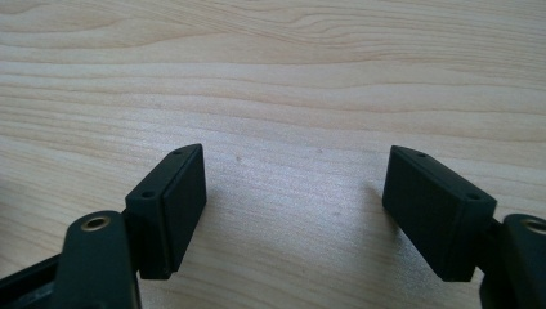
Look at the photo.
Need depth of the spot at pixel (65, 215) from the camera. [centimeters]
I'd say 10.2 centimeters.

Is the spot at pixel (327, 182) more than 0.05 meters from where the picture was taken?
Yes

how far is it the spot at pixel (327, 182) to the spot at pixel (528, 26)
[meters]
My estimate is 0.152 meters.

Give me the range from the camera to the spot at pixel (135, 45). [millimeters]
The camera is 144 millimeters from the spot at pixel (135, 45).

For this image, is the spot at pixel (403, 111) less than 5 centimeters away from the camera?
No

